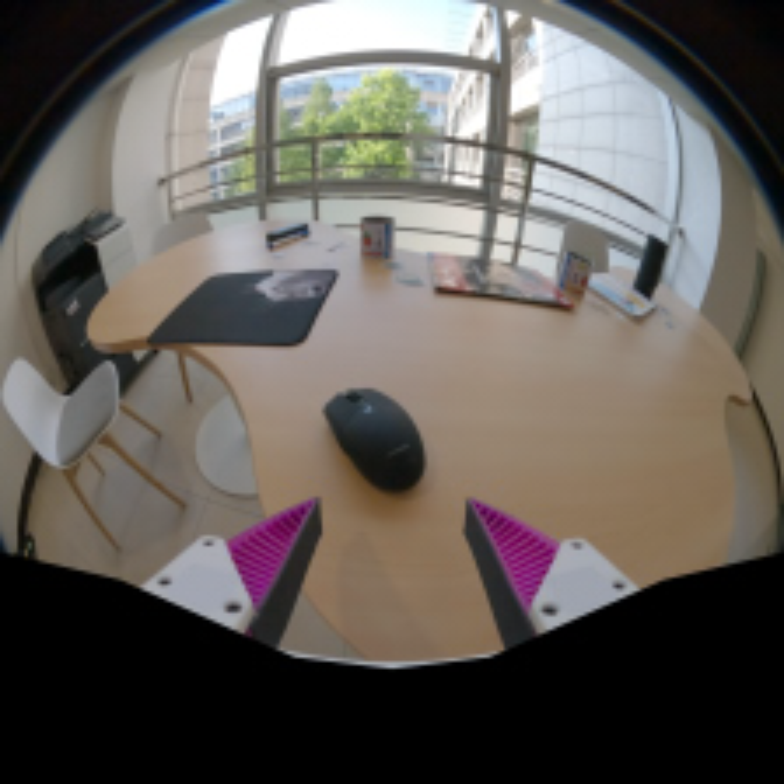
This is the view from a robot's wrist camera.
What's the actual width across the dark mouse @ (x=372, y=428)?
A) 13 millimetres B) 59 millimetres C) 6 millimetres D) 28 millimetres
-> B)
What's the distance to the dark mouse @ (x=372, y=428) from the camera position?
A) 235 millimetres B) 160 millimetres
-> A)
